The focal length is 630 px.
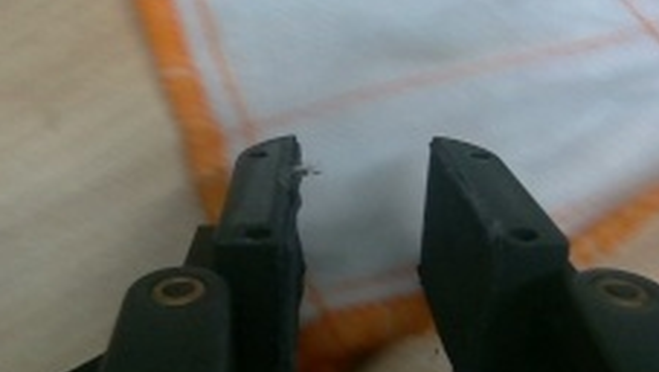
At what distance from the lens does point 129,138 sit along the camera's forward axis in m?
0.120

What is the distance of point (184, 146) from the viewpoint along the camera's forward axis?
0.395 ft

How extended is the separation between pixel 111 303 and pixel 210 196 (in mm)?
26

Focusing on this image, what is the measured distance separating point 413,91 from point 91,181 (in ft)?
0.215

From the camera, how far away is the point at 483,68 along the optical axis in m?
0.132

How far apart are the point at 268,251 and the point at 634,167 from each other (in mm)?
87

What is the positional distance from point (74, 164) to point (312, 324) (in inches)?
2.11

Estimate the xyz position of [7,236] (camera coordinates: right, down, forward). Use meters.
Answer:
(-0.058, 0.009, 0.112)

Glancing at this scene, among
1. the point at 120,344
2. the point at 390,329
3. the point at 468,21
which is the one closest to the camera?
the point at 120,344

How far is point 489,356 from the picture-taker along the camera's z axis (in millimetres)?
78

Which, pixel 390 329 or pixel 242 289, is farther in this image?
pixel 390 329

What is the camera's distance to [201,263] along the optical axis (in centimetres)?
8.1

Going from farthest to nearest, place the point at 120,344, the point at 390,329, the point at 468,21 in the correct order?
1. the point at 468,21
2. the point at 390,329
3. the point at 120,344

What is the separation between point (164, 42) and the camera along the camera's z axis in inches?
5.02

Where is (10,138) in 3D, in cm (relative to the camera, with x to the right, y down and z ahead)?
(-6.1, -0.9, 11.8)

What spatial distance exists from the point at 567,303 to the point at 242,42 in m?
0.085

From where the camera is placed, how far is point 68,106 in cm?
12.1

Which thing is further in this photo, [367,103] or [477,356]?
[367,103]

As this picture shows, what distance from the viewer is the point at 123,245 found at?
0.371 feet

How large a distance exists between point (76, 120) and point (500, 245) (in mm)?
85

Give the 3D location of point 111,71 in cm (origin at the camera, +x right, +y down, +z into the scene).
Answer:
(-4.4, -2.3, 12.4)

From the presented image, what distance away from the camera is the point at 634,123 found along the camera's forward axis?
0.131 m

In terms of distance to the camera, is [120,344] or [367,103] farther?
[367,103]
